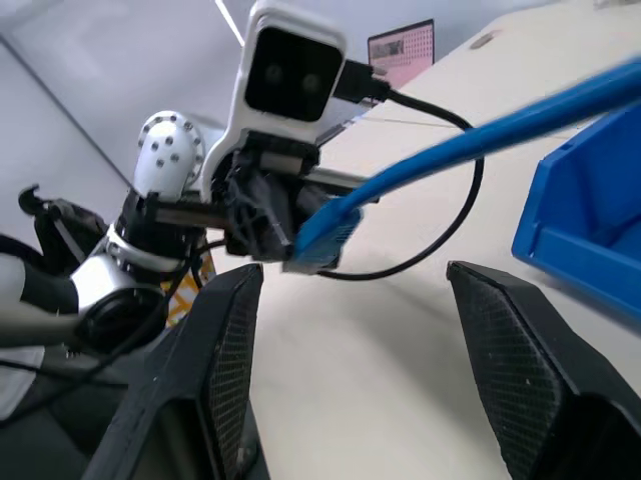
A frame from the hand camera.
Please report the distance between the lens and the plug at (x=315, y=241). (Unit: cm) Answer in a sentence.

Along the camera's viewing axis, the plug at (x=315, y=241) is 11.1 centimetres out.

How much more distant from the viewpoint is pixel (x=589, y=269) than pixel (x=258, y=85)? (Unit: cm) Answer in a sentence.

The depth of pixel (x=589, y=269) minus the depth of pixel (x=258, y=85) comes out to 4.8 centimetres.

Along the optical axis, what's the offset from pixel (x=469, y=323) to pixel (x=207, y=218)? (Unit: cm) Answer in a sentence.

The depth of pixel (x=207, y=218) exceeds that of pixel (x=469, y=323) by 9.1 centimetres.

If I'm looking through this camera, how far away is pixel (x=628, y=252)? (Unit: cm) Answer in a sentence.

The camera is separated from pixel (x=628, y=252) by 26.0 centimetres.

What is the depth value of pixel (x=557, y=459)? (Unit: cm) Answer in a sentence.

Measured from the camera, pixel (x=557, y=459) is 6.0 centimetres away.

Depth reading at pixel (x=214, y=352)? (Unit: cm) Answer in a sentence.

Pixel (x=214, y=352) lies at roughly 6.3 centimetres from the camera.

